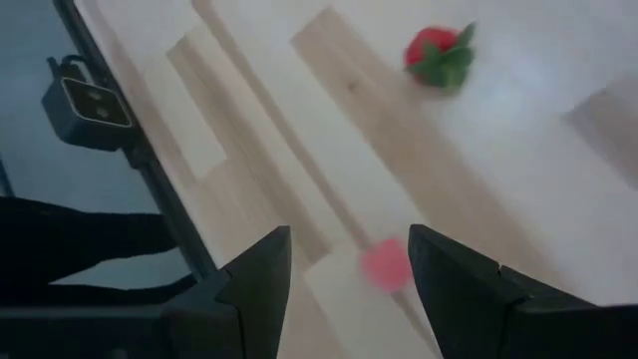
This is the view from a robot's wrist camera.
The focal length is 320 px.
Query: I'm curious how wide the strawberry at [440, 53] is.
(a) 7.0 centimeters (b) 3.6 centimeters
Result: (b) 3.6 centimeters
